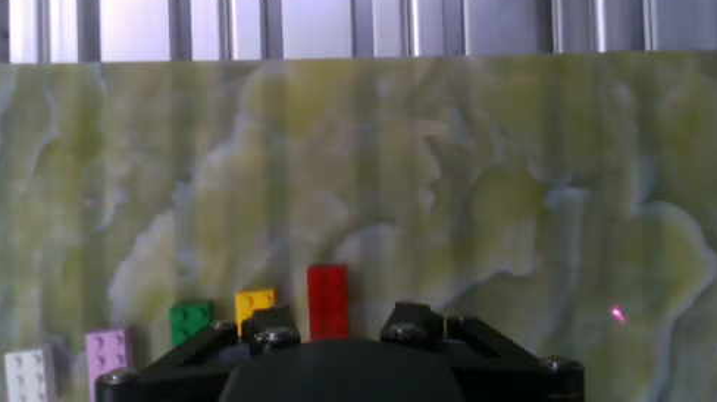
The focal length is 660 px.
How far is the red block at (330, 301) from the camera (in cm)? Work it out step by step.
True size ≈ 1.6 cm
Edge pixels: (308, 303), (346, 301)
Apparent size = √((346 - 308)² + (303 - 301)²) = 38 px
Depth = focal length × true size / apparent size = 660 × 1.6 / 38 = 27.8 cm
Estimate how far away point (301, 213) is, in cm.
28.6
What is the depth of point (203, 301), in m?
0.285
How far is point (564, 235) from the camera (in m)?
0.285
